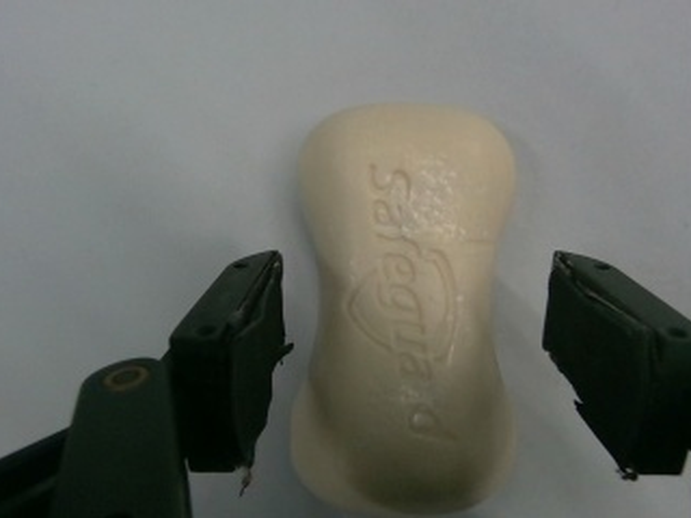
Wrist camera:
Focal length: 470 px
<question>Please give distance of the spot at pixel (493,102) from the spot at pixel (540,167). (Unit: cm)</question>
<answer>2.3 cm</answer>
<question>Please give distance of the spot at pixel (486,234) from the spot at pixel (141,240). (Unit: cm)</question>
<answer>9.2 cm</answer>
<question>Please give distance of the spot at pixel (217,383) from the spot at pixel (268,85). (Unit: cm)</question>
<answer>9.3 cm</answer>
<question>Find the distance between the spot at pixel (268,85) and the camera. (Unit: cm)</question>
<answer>13.3 cm</answer>
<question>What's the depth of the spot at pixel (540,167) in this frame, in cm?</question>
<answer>12.8 cm</answer>
